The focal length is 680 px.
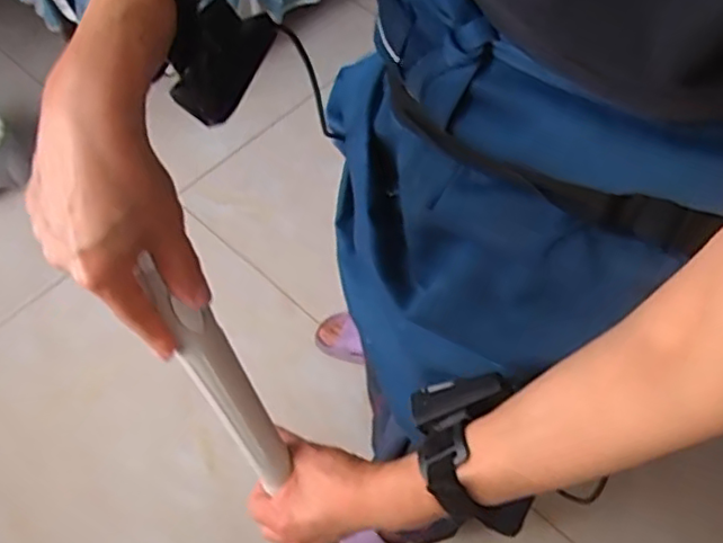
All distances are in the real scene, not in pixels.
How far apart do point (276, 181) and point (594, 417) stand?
1.131 m

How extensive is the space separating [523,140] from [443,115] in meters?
0.052

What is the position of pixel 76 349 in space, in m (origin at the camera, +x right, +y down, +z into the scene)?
(-0.525, 0.144, 1.243)

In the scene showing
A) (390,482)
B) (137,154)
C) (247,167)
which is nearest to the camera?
(137,154)

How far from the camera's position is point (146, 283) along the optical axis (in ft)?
1.258

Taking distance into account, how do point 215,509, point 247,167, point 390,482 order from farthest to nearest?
1. point 247,167
2. point 215,509
3. point 390,482

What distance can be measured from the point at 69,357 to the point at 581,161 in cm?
113.3

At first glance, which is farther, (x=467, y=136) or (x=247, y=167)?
(x=247, y=167)

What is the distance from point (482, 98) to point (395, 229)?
0.599 feet

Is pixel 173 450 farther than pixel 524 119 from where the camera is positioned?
Yes

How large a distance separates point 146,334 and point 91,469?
929 millimetres

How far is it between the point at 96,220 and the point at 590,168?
0.249 metres

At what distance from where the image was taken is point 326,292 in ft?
4.680

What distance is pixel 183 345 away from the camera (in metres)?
0.414

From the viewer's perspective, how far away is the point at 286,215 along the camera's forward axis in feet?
4.651

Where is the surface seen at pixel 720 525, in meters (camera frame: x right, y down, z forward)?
(0.620, 0.438, 1.179)

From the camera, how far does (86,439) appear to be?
1.205 m

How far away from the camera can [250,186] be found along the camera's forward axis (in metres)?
1.376

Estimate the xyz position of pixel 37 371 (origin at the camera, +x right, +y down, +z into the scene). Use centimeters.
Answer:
(-59.2, 18.2, 123.6)

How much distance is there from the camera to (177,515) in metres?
1.167

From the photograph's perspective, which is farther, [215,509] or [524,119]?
[215,509]

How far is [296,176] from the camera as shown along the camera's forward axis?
4.688 feet

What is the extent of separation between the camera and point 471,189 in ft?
1.340
